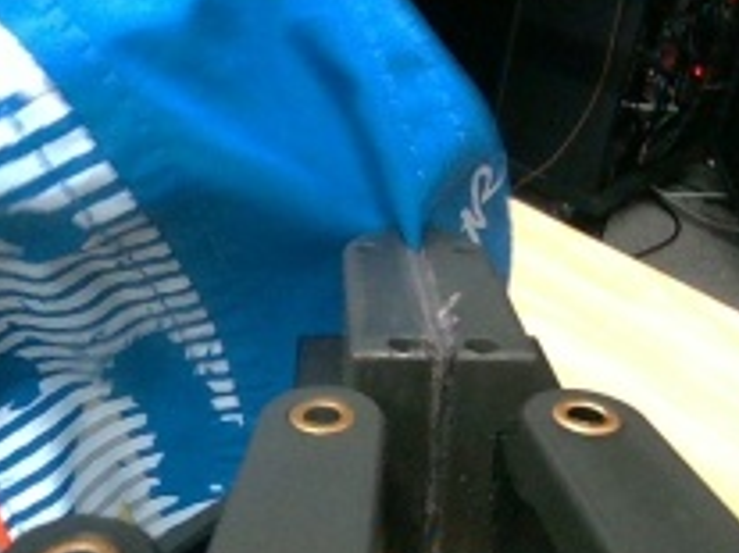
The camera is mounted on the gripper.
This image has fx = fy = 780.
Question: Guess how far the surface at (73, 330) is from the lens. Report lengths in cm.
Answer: 11.2 cm

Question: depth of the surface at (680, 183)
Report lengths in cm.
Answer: 219.9 cm

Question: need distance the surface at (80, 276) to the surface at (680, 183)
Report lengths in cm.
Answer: 229.5 cm

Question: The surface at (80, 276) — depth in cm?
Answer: 10.5 cm

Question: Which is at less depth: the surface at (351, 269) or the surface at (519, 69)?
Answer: The surface at (351, 269)

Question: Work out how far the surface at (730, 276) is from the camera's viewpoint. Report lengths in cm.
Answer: 183.3 cm

